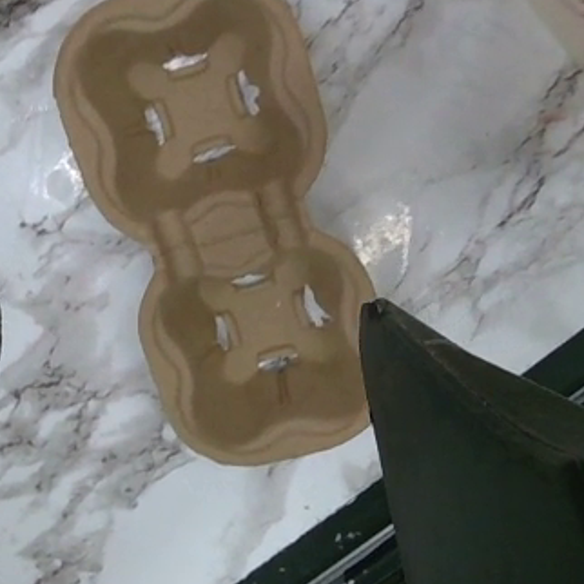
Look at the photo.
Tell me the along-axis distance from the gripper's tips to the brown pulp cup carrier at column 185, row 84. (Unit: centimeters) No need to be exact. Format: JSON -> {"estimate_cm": 18}
